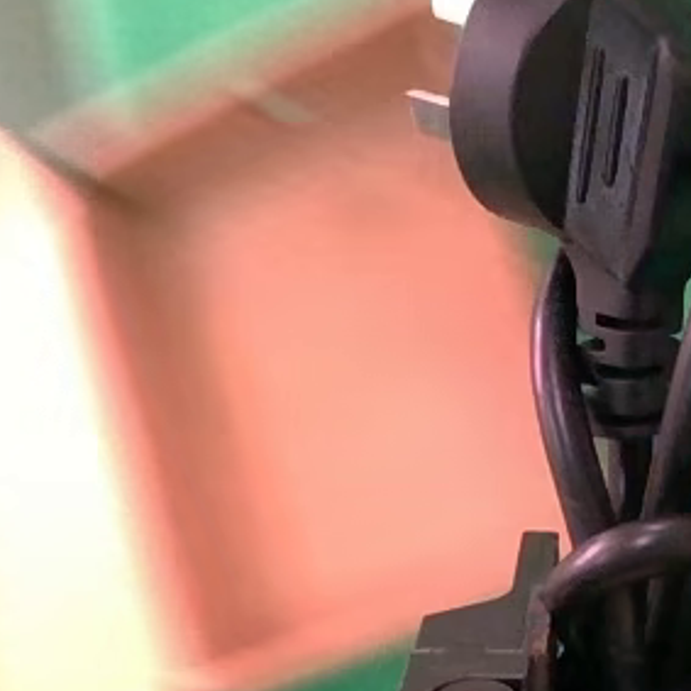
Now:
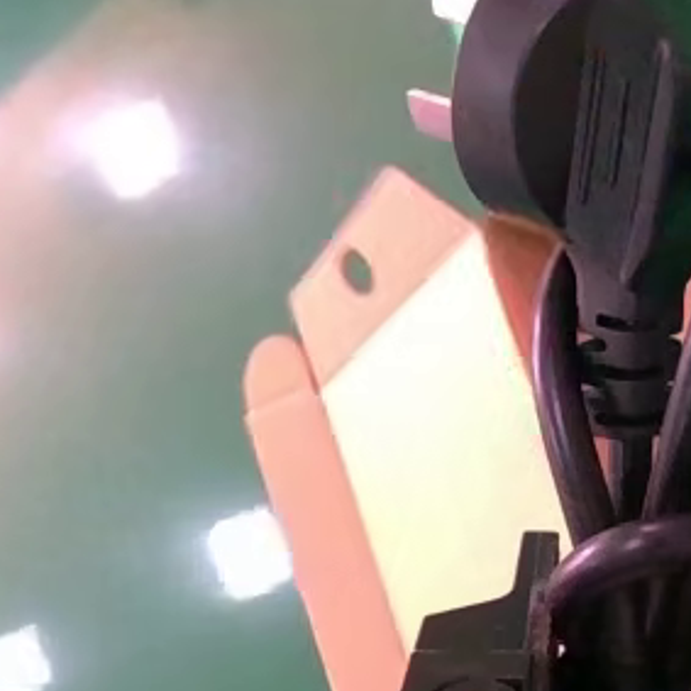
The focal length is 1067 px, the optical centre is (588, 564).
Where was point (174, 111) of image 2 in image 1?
out of view
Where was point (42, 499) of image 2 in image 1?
out of view
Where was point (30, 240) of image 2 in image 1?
out of view
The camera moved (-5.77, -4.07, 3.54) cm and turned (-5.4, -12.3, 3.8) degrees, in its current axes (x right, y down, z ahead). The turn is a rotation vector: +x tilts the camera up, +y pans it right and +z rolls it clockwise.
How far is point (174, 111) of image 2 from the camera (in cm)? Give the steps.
In image 1: out of view, so can't triangulate
Estimated depth ~ 57.2 cm
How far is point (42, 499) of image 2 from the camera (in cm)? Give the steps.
In image 1: out of view, so can't triangulate
Estimated depth ~ 66.1 cm
